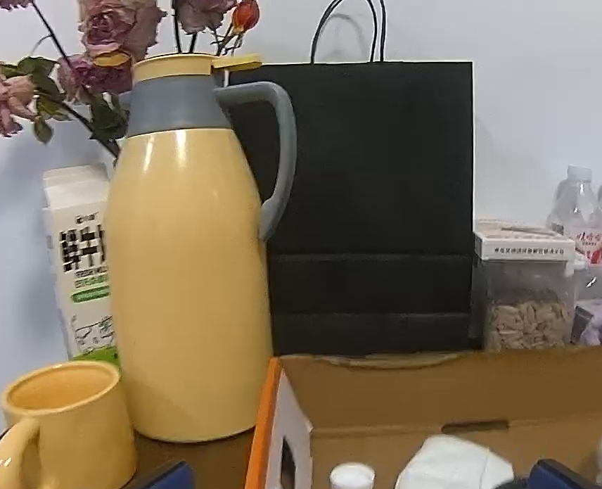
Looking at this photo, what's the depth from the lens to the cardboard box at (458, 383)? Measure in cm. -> The camera is separated from the cardboard box at (458, 383) by 39.9 cm.
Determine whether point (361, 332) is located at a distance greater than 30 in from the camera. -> no
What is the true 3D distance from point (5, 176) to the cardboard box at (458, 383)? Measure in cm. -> The straight-line distance between point (5, 176) and the cardboard box at (458, 383) is 65.7 cm.
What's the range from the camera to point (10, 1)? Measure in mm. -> Measured from the camera, point (10, 1) is 456 mm away.
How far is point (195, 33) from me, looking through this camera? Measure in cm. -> Relative to the camera, point (195, 33) sits at a depth of 46.6 cm.
